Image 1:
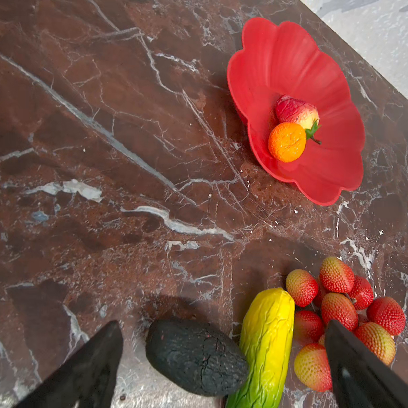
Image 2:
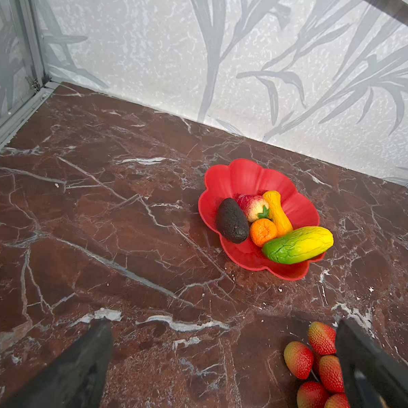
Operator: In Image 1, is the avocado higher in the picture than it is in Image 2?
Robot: no
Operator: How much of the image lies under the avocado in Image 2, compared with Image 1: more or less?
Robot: more
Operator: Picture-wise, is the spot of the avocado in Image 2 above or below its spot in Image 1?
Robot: above
